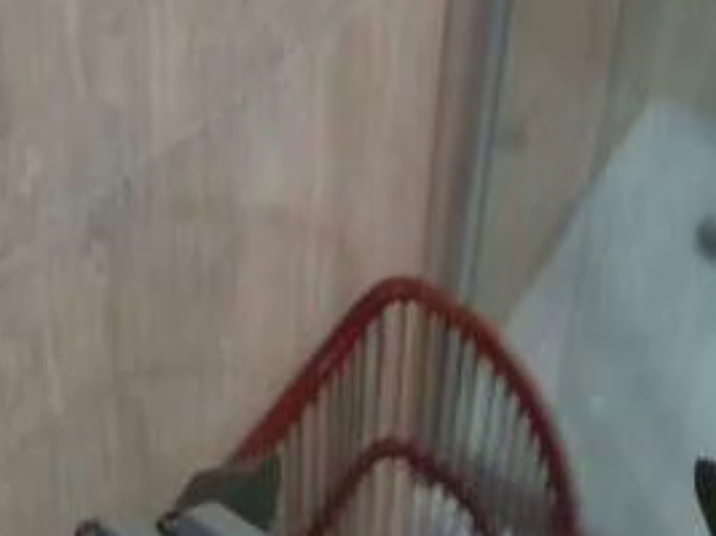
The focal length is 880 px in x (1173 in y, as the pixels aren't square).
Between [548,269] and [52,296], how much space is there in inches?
17.14

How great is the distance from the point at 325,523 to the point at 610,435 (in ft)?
0.819

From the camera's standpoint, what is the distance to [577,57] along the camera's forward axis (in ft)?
2.095

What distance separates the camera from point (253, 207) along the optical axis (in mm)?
507

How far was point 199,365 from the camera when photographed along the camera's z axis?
513 mm

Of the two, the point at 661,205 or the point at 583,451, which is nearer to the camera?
the point at 661,205

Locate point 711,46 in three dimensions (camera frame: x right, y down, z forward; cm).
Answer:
(24.9, -11.6, 58.2)

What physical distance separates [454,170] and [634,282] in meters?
0.159

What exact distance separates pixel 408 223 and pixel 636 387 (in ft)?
0.719

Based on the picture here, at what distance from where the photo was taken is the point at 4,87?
0.345m

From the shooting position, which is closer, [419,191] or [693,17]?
[693,17]

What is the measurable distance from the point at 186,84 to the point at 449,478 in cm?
42.4

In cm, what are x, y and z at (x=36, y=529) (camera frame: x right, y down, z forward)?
(-15.3, 9.3, 44.6)

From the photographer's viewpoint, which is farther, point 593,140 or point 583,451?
point 583,451

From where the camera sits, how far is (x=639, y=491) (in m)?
0.755

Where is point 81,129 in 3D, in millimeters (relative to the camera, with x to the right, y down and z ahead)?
(-115, -45, 383)

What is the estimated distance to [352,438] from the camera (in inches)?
28.37

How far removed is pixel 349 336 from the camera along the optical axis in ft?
2.134

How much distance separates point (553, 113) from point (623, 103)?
2.22 inches

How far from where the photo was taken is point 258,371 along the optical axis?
1.870 ft

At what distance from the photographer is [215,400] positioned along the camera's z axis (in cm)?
54.3
